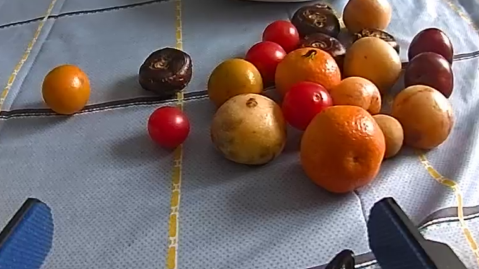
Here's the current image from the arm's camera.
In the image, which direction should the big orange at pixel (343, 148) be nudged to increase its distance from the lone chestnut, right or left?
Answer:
right
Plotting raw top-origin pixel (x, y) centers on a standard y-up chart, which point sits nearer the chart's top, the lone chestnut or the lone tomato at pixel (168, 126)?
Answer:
the lone tomato
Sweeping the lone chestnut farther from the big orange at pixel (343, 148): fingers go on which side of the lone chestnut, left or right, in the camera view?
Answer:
right
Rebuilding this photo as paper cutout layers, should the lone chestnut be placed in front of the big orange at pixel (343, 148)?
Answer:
no
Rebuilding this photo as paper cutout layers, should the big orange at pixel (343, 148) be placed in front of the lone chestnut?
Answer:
yes
